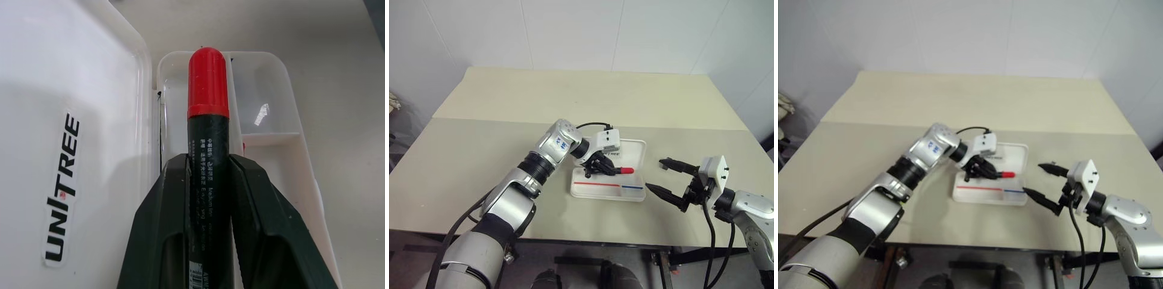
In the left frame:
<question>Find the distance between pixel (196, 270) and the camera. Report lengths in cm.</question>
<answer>Pixel (196, 270) sits about 8.2 cm away.</answer>
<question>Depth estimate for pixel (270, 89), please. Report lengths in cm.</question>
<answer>It's about 16.2 cm away.</answer>
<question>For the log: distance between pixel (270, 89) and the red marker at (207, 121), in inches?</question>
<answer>3.6 in</answer>
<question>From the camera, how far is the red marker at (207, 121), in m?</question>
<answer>About 0.091 m.</answer>
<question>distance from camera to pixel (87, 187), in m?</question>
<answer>Depth: 0.094 m.</answer>
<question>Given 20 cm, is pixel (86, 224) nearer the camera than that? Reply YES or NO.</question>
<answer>YES.</answer>
